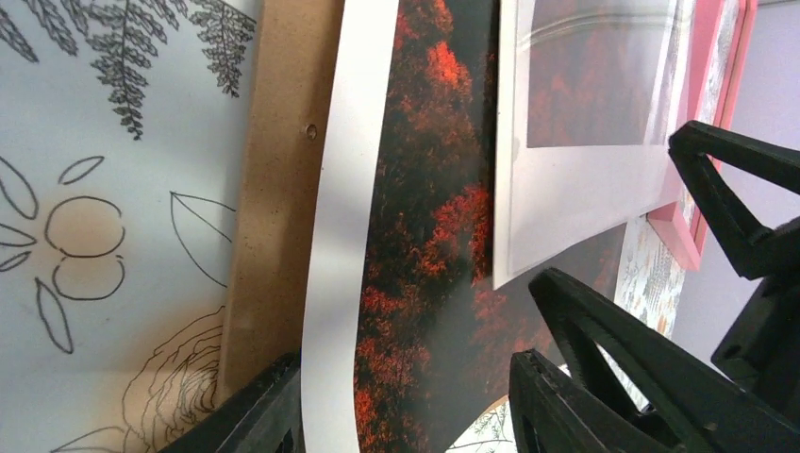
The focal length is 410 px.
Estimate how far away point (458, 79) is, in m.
0.119
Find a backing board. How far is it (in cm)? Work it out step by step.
Location: (274, 189)
Edges: (239, 197), (315, 206)
Span in pixels = √((315 - 239)² + (206 - 197)²) = 77 px
True span ≈ 1.7 cm
Distance = focal length · true span / span in pixels = 410 · 1.7 / 77 = 9.1 cm
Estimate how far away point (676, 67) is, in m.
0.322
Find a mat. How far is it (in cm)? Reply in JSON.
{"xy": [566, 208], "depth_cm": 19.6}
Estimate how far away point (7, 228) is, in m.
0.058
